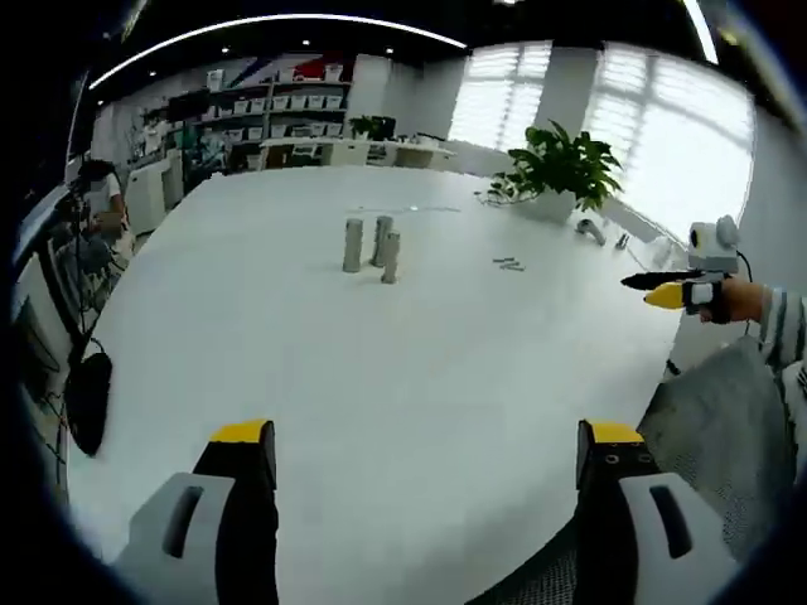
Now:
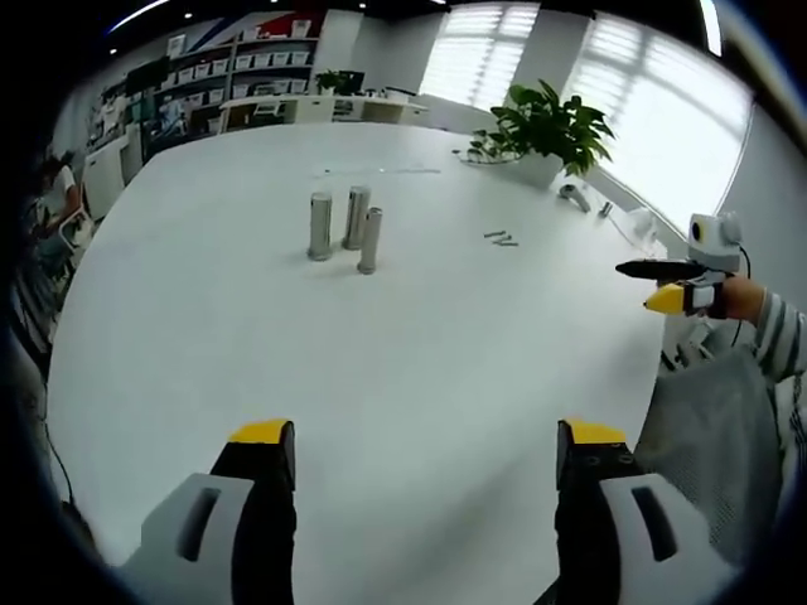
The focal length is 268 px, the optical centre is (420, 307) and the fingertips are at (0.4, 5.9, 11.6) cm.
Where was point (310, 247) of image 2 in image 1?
[344, 263]
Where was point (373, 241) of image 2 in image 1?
[393, 257]
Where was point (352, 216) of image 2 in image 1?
[378, 239]
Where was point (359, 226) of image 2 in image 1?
[384, 247]
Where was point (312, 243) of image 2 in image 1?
[345, 260]
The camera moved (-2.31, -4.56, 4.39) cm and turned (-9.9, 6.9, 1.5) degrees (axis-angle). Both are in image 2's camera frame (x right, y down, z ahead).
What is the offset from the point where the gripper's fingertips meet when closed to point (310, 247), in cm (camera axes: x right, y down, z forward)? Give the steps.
In image 1: (344, 263)
Lens distortion: small
With the camera's turn undone = (344, 263) rotated by (9.9, -6.9, -1.5) degrees = (301, 213)
Parallax in y = 213 - 247 = -34 px
Pixels from centre = 213 - 307 = -94 px
Depth = (focal length · move down - pixels from centre · move ahead) / parallax = (268 · (-4.56) - (-94) · 4.39) / (-34) = (-1222.08 - (-412.66)) / (-34) = -809.42 / (-34) = 23.8 cm
Right of the camera ≈ -10.6 cm
Down from the camera ≈ -5.8 cm
From the fingertips = (right, down, depth) - fingertips = (-10.6, -5.8, 23.8) - (0.4, 5.9, 11.6) = (-11.0, -11.7, 12.2) cm
Between the fingers? no
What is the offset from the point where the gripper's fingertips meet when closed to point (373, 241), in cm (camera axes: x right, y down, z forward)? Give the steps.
In image 1: (393, 257)
Lens distortion: small
With the camera's turn undone = (393, 257) rotated by (9.9, -6.9, -1.5) degrees = (356, 207)
Parallax in y = 207 - 241 = -34 px
Pixels from centre = 207 - 307 = -100 px
Depth = (focal length · move down - pixels from centre · move ahead) / parallax = (268 · (-4.56) - (-100) · 4.39) / (-34) = (-1222.08 - (-439)) / (-34) = -783.08 / (-34) = 23.0 cm
Right of the camera ≈ -4.2 cm
Down from the camera ≈ -5.9 cm
From the fingertips = (right, down, depth) - fingertips = (-4.2, -5.9, 23.0) - (0.4, 5.9, 11.6) = (-4.6, -11.8, 11.4) cm
Between the fingers? no
